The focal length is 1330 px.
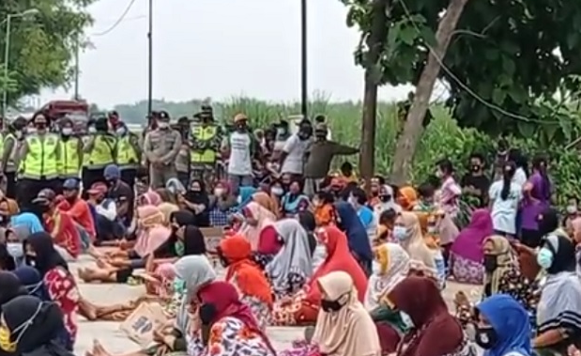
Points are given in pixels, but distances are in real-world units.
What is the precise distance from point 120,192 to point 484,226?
18.0 ft

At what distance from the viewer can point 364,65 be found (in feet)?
57.9

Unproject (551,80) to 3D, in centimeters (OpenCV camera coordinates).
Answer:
(344, -129, 1747)

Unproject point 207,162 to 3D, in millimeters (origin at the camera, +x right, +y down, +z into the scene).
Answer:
(-1203, -232, 19398)

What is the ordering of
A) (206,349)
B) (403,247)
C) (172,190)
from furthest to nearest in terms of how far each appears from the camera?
(172,190) → (403,247) → (206,349)

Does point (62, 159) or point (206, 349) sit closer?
point (206, 349)

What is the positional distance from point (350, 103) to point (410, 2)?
33.2ft

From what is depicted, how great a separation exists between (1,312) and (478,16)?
11437 millimetres

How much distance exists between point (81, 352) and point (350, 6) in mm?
9912

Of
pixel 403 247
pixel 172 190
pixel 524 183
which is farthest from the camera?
pixel 172 190

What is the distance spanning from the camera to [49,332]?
5.98 metres

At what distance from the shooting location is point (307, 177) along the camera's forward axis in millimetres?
18048

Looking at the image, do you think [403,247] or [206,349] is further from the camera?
[403,247]

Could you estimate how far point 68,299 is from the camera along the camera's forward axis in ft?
29.4

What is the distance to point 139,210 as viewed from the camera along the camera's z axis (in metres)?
15.4

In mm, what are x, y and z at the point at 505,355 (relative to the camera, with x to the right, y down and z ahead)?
(1046, 863, 6435)

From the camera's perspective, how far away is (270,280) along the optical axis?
41.2ft

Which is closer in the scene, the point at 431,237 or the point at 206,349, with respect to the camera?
the point at 206,349

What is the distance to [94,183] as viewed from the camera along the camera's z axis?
18.7 meters

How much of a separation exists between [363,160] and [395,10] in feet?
8.61

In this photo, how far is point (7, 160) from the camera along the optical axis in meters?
19.3

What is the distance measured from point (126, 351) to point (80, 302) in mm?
1204

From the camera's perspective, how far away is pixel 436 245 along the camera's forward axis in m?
13.8
